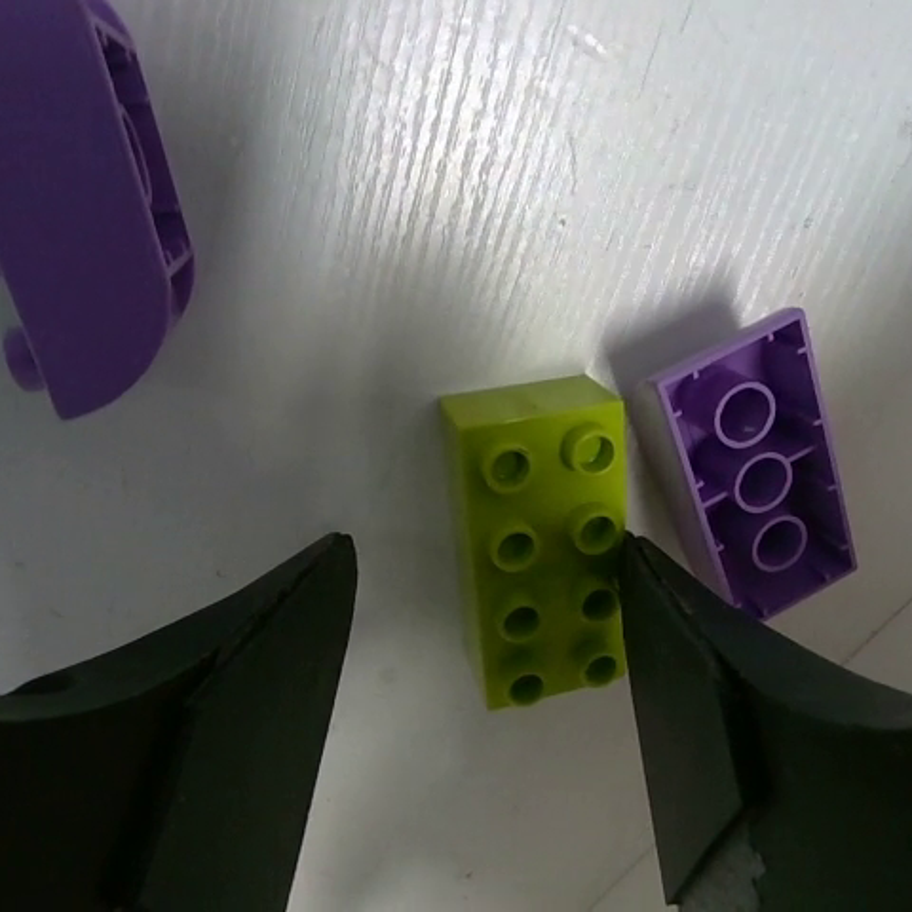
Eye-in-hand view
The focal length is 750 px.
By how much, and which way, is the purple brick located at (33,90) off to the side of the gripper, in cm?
Estimate: 5.0 centimetres to the left.
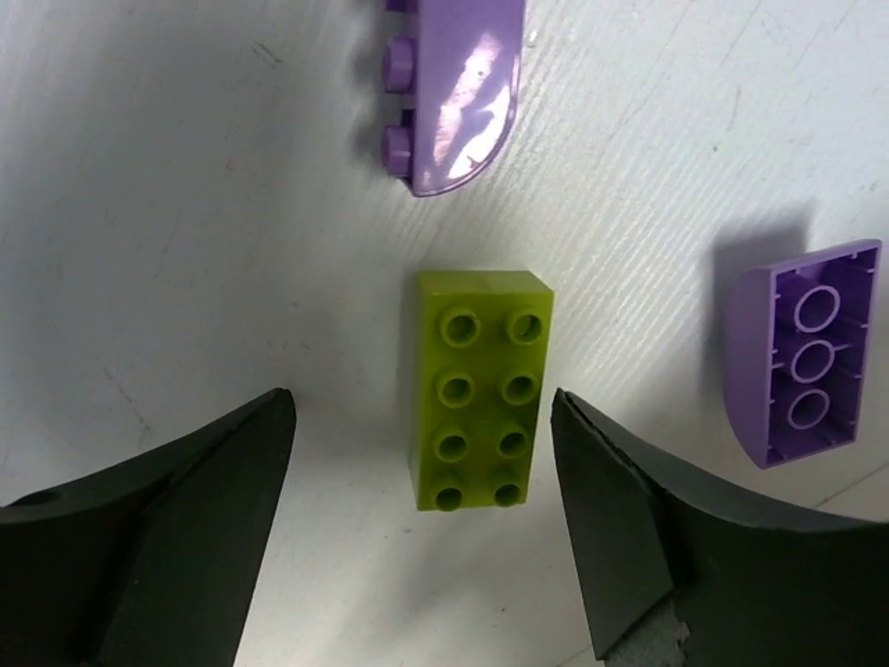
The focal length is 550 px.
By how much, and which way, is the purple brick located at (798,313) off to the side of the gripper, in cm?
Estimate: 10.0 centimetres to the right.
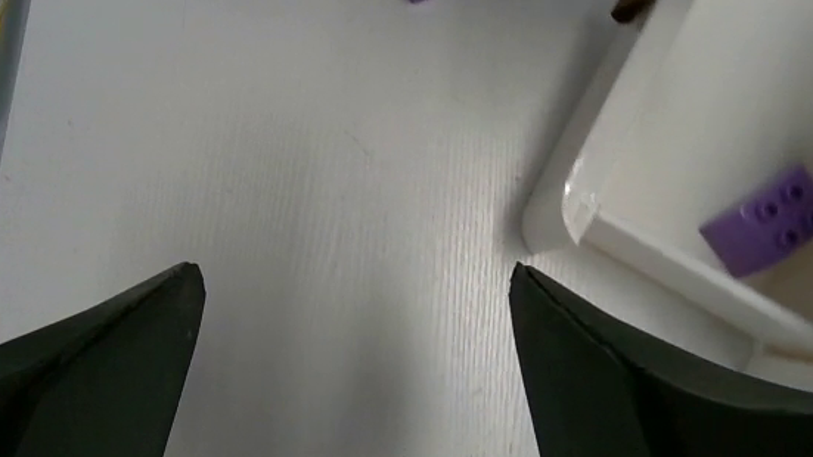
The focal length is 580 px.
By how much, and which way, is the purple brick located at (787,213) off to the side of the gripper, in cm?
Estimate: 20.8 centimetres to the right.
